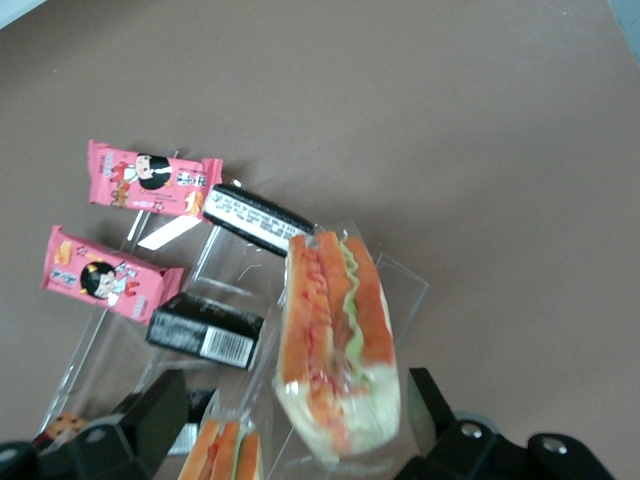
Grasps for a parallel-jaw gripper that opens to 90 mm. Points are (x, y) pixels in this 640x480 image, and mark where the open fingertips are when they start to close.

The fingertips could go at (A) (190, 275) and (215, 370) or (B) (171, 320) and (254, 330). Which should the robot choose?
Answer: A

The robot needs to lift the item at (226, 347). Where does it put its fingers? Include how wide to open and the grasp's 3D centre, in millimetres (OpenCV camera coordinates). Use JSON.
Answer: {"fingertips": [[190, 358], [236, 292]], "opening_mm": 63, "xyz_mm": [-84, 64, 290]}

